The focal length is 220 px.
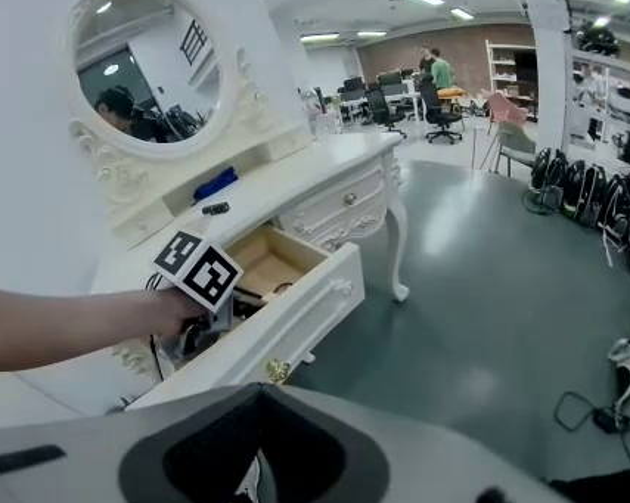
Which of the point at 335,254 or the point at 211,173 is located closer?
the point at 335,254

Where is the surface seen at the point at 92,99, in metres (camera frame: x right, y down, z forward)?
(-0.621, -0.492, 0.392)

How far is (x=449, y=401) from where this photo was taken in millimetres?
709

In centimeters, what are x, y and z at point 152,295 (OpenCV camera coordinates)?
(-17.8, 4.7, 20.1)

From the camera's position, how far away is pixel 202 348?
250 mm

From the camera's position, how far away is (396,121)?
431.9 centimetres

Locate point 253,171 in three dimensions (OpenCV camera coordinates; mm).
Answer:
(-201, -275, 720)

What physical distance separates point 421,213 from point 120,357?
1944 mm

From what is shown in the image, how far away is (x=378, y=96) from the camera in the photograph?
4.083m

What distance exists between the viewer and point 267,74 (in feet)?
2.387

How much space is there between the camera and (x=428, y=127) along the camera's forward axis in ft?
13.660

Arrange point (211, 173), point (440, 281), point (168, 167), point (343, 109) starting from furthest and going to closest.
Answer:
point (343, 109) > point (440, 281) > point (211, 173) > point (168, 167)

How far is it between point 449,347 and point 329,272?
2.902ft

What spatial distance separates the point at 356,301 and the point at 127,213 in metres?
0.655

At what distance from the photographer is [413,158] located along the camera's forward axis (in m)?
2.973

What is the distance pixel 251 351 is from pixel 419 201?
1991 mm

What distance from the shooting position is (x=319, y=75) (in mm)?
4909

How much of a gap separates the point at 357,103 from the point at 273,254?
594.5 centimetres

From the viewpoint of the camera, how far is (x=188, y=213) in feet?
1.903

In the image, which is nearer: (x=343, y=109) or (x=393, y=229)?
(x=393, y=229)

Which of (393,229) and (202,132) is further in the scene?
(393,229)

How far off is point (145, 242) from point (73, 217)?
0.902 feet

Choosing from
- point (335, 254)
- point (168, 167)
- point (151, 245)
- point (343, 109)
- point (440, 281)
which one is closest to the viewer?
point (335, 254)
